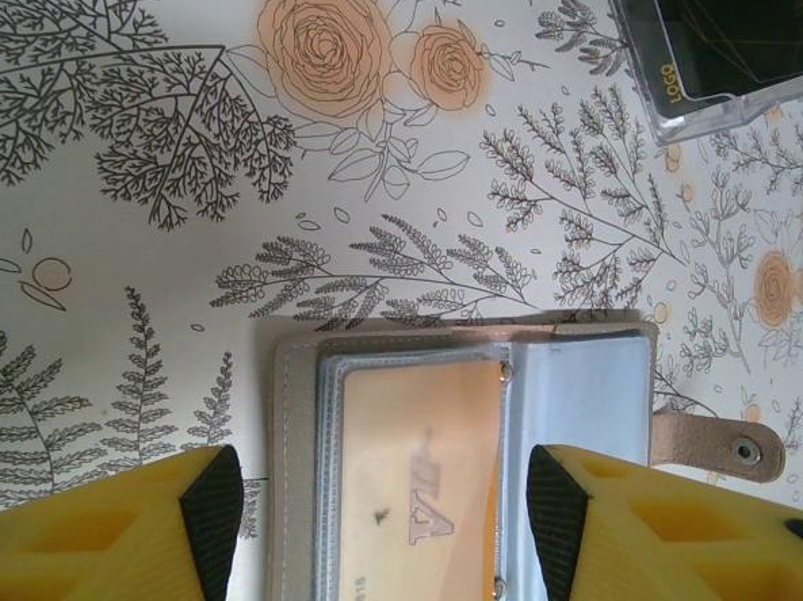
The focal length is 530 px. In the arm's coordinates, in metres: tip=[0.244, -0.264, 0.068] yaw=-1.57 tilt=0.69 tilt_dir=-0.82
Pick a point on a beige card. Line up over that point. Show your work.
Beige card: at (412, 466)
Where the gripper would land: (286, 412)
Error right in the picture ~ 0.035 m
Error up in the picture ~ -0.020 m
Picture right, in the arm's axes = (cos(yaw), sin(yaw)) = (cos(-1.57), sin(-1.57)) = (0.001, -1.000)
Picture up, in the arm's axes = (-sin(yaw), cos(yaw)) = (1.000, 0.001)
Move = error right * picture right + error up * picture up = 0.035 * (0.001, -1.000) + (-0.020) * (1.000, 0.001) = (-0.020, -0.035) m
New position = tip + move = (0.244, -0.264) + (-0.020, -0.035) = (0.224, -0.299) m
Length of the move = sqrt((-0.020)**2 + (-0.035)**2) = 0.040 m
Lined up before the move (within 0.02 m)? 0.040 >= 0.02, so no
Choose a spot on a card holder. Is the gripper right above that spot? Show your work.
Card holder: at (291, 466)
Where the gripper would land: (286, 412)
Error right in the picture ~ 0.001 m
Error up in the picture ~ -0.014 m
Picture right, in the arm's axes = (cos(yaw), sin(yaw)) = (cos(-1.57), sin(-1.57)) = (0.001, -1.000)
Picture up, in the arm's axes = (-sin(yaw), cos(yaw)) = (1.000, 0.001)
Move = error right * picture right + error up * picture up = 0.001 * (0.001, -1.000) + (-0.014) * (1.000, 0.001) = (-0.014, -0.001) m
New position = tip + move = (0.244, -0.264) + (-0.014, -0.001) = (0.230, -0.265) m
Length of the move = sqrt((-0.014)**2 + (-0.001)**2) = 0.014 m
Lined up (within 0.02 m)? 0.014 < 0.02, so yes
